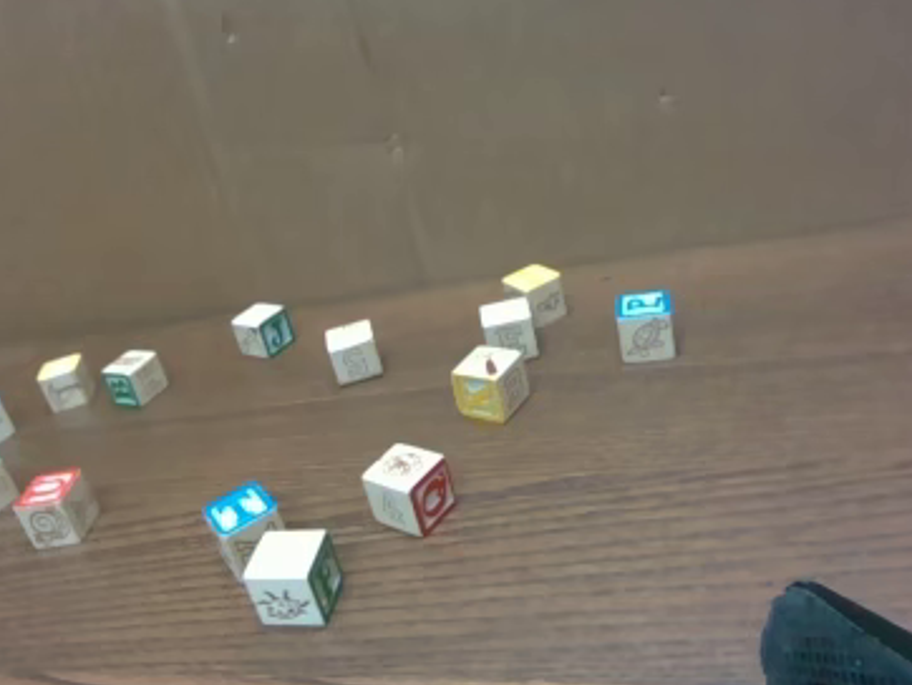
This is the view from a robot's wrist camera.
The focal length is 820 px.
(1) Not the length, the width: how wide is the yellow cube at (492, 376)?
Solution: Looks like 4.1 centimeters.
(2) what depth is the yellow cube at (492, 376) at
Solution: Around 44.7 centimeters.
